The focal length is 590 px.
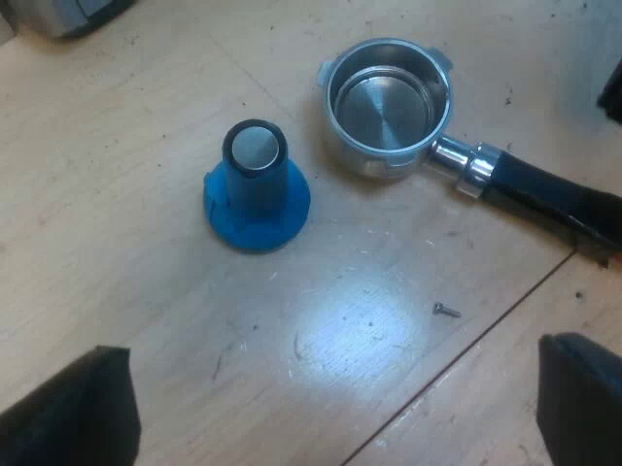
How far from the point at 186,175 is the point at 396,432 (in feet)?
0.519

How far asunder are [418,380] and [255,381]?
0.252 feet

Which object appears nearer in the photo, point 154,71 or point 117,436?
point 117,436

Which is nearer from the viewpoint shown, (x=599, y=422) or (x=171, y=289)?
(x=599, y=422)

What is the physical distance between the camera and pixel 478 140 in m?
0.311

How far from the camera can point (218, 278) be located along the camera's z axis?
0.919ft

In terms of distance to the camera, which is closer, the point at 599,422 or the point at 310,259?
the point at 599,422

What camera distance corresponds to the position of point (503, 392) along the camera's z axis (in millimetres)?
282

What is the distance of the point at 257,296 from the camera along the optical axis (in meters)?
0.280

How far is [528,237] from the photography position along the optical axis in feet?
0.990

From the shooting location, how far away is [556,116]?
319mm

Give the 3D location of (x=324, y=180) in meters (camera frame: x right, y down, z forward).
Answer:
(0.003, -0.034, 0.297)

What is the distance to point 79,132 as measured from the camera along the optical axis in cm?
28.9

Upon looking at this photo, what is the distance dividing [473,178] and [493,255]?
4.1 centimetres

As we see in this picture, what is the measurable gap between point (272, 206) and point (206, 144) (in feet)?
0.200

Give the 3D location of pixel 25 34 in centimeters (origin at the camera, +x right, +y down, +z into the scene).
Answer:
(-14.7, -10.7, 29.7)

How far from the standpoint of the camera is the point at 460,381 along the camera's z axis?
0.923 ft

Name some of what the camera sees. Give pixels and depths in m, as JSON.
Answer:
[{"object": "metal holder", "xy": [390, 105], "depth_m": 0.293}, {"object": "blue tamper", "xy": [257, 185], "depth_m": 0.229}, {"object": "small screw", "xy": [446, 311], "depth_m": 0.288}]
